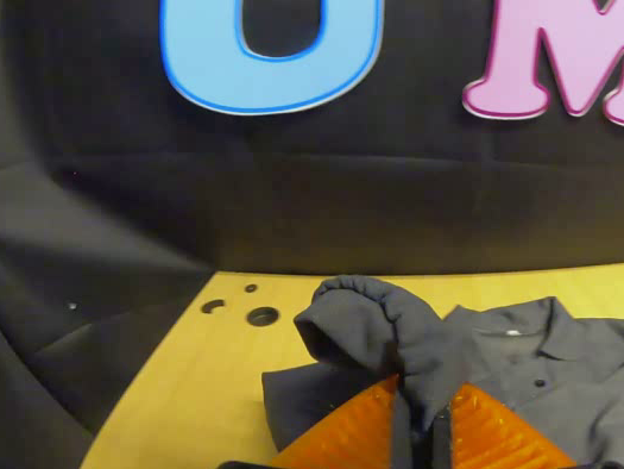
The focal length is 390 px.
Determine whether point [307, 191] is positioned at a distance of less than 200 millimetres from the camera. no
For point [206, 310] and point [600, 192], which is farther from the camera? point [206, 310]
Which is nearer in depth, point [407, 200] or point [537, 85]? point [537, 85]
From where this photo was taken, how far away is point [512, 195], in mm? 498
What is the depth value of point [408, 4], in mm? 366
